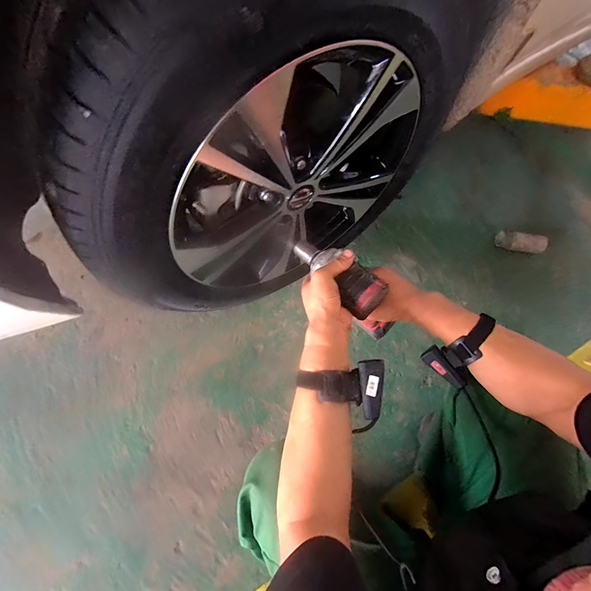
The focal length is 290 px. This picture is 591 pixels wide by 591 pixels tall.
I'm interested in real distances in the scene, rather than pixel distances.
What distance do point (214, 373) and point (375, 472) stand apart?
45.0 centimetres

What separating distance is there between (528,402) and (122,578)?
80.7 cm

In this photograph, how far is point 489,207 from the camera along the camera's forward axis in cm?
101.5

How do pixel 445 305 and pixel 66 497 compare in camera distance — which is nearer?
pixel 445 305

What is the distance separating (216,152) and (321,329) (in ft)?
0.78

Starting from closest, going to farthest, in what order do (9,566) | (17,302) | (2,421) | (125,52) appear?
(125,52) < (17,302) < (9,566) < (2,421)

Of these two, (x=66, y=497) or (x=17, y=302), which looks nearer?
(x=17, y=302)

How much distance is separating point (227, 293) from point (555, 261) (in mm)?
1023

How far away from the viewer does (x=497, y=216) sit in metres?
1.02

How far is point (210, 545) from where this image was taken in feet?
2.04

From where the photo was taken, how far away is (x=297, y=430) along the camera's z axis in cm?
34.1

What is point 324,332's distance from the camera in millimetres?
379

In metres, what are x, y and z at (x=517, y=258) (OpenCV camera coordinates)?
(0.707, -0.118, 0.934)

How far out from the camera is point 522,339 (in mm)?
400

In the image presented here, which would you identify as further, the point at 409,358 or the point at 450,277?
the point at 450,277

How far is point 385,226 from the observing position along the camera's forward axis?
3.183 ft

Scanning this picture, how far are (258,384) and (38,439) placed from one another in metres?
0.52

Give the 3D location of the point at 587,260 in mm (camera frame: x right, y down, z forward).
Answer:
(977, -116, 980)

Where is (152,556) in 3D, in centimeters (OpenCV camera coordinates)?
(-29.5, 53.6, 60.3)

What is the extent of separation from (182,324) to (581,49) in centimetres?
228.6

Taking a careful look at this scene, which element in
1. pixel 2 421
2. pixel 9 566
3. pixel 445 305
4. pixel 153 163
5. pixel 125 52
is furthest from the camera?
pixel 2 421

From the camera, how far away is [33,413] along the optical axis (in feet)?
2.31

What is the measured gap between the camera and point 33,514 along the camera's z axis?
623mm
